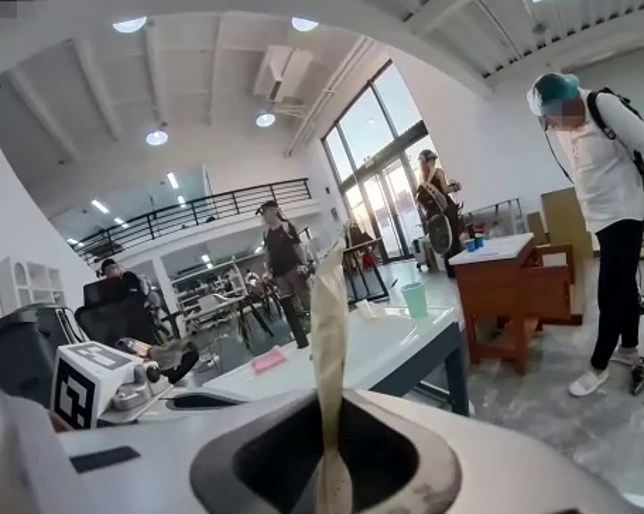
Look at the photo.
Input: How far is pixel (205, 229) from me, looking through this camera, in meters?
Output: approximately 5.73 meters
Input: Who is nearer to the camera, pixel (168, 252) or pixel (250, 333)?
Output: pixel (250, 333)
Input: distance pixel (168, 302) and pixel (343, 181)
Give it in meters.
Output: approximately 5.97 meters
Input: Which is the far one, pixel (343, 181) or pixel (168, 302)?
Output: pixel (343, 181)
Input: Depth to pixel (367, 148), please. Give it in meters.
Output: approximately 5.18 meters
Input: Along the viewing direction, how far away is pixel (400, 206), in meters?
Output: approximately 4.83 meters
Input: Kindly provide the distance between pixel (400, 206) and pixel (168, 252). Give it in meters.
Output: approximately 6.10 meters
Input: How far would I have to move to get from pixel (205, 229) to pixel (250, 333) in a straight line, in meters?
Output: approximately 3.99 meters
